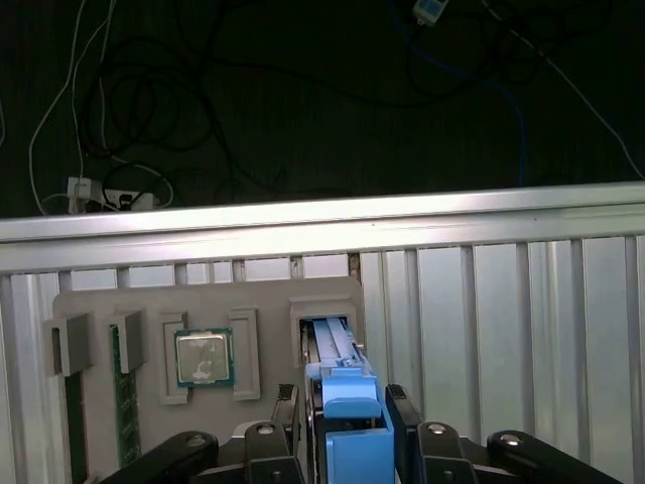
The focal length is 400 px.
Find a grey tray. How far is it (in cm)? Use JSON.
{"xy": [268, 301], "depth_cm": 26.9}
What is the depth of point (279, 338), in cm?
26.9
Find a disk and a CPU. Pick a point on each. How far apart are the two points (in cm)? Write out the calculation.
Disk: at (351, 433), depth ≈ 11.8 cm
CPU: at (204, 358), depth ≈ 25.6 cm
Difference across the image ≈ 8.6 cm
Depth difference = 25.6 - 11.8 = 13.8 cm
Distance = √(difference across the image² + depth difference²) = √(8.6² + 13.8²) = 16.3 cm
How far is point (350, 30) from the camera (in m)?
1.099
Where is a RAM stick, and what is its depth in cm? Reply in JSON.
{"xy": [123, 403], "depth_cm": 25.1}
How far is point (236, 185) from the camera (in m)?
1.096
